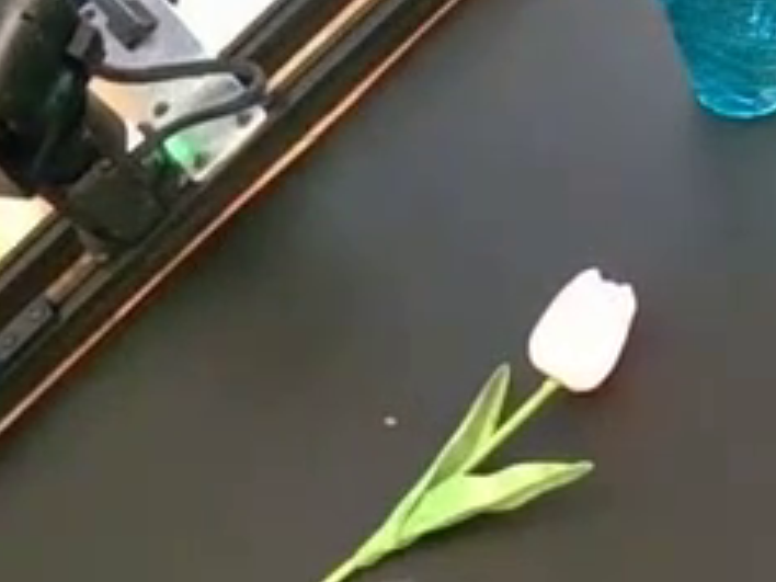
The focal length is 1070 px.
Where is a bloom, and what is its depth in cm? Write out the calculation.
Pixel: (586, 327)
Edge pixels: (557, 383), (608, 280)
Apparent size = √((608 - 557)² + (383 - 280)²) = 115 px
True size ≈ 4.5 cm
Distance from the camera = focal length × true size / apparent size = 1070 × 4.5 / 115 = 41.9 cm
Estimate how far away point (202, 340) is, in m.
0.524
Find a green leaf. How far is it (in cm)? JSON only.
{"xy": [468, 494], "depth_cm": 41.8}
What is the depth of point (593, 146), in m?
0.478
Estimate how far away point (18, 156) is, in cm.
45.6
